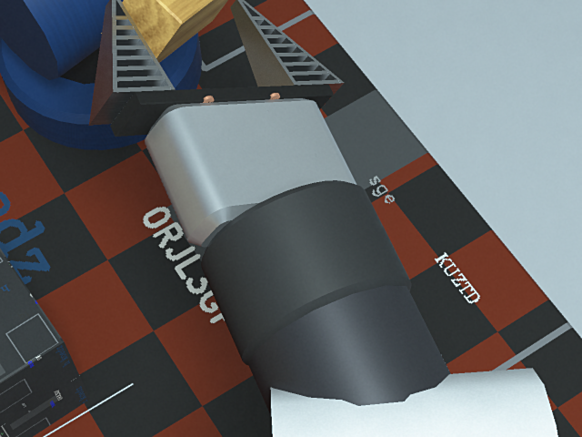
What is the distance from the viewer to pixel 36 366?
60.9cm

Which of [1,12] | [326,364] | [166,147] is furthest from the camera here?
[1,12]

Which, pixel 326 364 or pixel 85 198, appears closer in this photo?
pixel 326 364

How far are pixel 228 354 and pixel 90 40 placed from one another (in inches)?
6.94

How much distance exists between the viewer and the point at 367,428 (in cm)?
44.2

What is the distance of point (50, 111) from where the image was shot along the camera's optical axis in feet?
2.357

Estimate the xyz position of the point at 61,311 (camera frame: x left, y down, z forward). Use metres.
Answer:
(0.122, 0.050, 0.698)

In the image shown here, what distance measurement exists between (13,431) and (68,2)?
21.2 cm

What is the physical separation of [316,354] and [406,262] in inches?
9.93

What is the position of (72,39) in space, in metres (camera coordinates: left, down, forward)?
(0.109, -0.089, 0.652)

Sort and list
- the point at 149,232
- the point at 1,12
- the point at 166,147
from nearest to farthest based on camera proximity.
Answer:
the point at 166,147 < the point at 1,12 < the point at 149,232

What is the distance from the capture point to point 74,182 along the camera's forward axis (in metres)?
0.735

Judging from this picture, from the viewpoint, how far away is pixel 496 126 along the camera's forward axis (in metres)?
1.472

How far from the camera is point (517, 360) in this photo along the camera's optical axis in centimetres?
67.7

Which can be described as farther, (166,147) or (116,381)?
(116,381)

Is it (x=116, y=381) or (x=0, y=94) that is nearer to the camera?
(x=116, y=381)

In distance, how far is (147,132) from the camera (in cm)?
51.3

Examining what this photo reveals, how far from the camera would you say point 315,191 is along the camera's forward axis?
1.578 ft

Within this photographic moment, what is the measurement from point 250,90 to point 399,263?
96 millimetres

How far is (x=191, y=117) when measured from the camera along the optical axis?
497 millimetres

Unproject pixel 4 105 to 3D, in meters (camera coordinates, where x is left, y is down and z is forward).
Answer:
(0.167, -0.066, 0.762)

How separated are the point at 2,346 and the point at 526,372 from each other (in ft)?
0.845

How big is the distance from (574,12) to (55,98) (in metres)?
0.961
